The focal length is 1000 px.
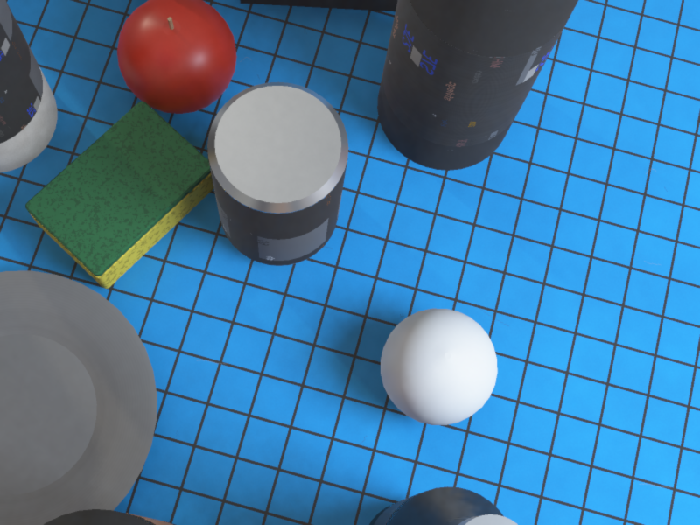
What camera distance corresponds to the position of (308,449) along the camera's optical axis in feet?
1.940

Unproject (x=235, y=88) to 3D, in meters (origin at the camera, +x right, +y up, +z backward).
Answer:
(-0.074, 0.113, -0.651)

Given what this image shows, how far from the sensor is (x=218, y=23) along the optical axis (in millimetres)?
602

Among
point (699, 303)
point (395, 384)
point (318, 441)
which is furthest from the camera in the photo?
point (699, 303)

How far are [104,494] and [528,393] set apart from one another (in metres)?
0.255

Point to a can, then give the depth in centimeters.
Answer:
(278, 171), 52.0 centimeters

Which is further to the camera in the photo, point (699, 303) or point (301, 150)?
point (699, 303)

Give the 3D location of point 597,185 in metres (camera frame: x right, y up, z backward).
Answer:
(0.160, 0.049, -0.649)

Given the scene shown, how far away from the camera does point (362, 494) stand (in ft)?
1.923

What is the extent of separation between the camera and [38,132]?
0.612 m

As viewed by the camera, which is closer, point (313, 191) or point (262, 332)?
point (313, 191)

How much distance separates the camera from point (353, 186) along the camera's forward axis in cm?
63.8

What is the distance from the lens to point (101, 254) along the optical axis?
57.9 centimetres

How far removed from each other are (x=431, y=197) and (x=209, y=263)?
14.6cm

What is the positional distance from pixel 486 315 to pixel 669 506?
0.511ft

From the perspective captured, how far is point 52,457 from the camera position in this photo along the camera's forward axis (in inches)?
22.71

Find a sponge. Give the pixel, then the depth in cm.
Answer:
(122,194), 59.0 cm

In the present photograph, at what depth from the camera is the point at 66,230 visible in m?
0.582

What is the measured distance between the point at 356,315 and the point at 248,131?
147 mm

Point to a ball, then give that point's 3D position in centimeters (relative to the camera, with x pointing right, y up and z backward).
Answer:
(438,367), at (4.8, -5.6, -54.2)
